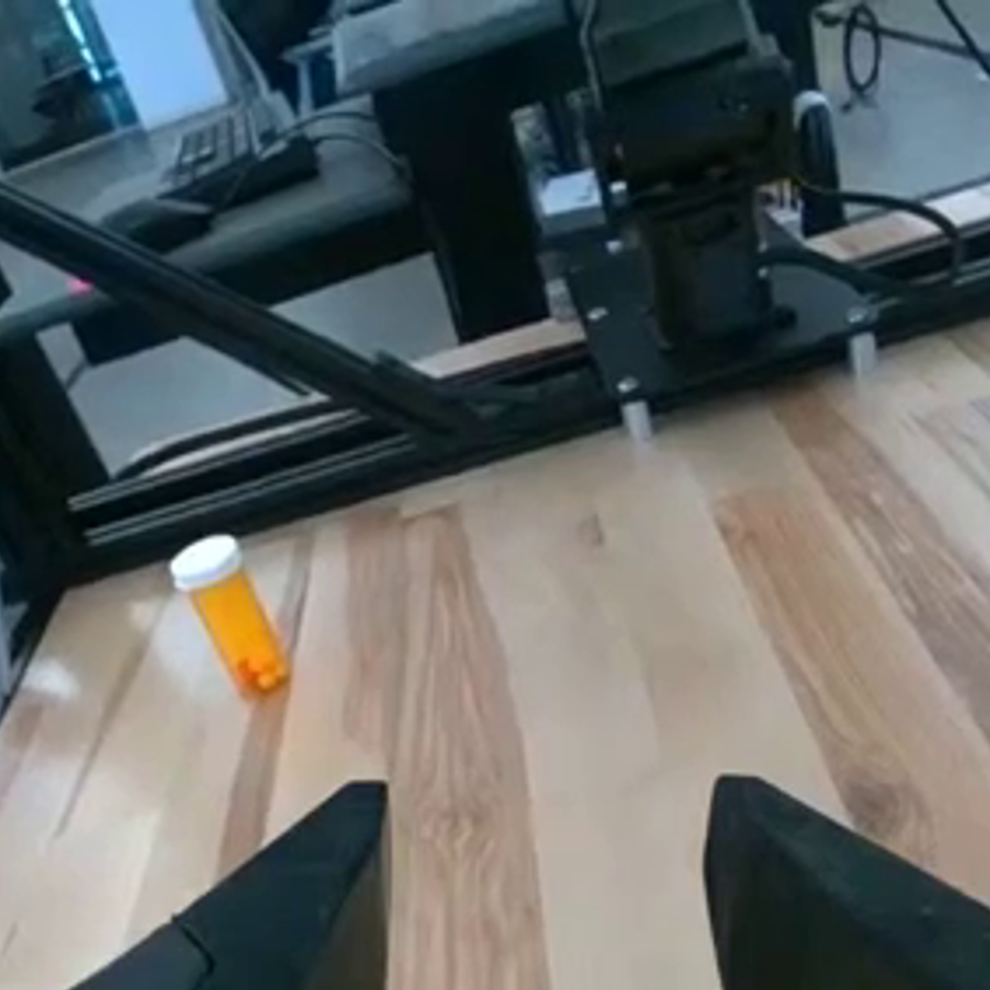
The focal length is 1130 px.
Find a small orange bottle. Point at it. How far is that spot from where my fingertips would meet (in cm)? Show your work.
Where the fingertips would meet: at (551, 828), depth ≈ 10.9 cm
Small orange bottle: at (208, 564), depth ≈ 42.3 cm
Ahead = object depth − fingertip depth = 42.3 − 10.9 = 31.4 cm
Right of the fingertips ≈ -9.8 cm
Down from the fingertips ≈ -4.5 cm
Distance = √(ahead² + right² + down²) = √(31.4² + (-9.8)² + (-4.5)²) = 33.2 cm
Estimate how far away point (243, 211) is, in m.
0.94
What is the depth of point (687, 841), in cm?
31.9
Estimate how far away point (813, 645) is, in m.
0.37
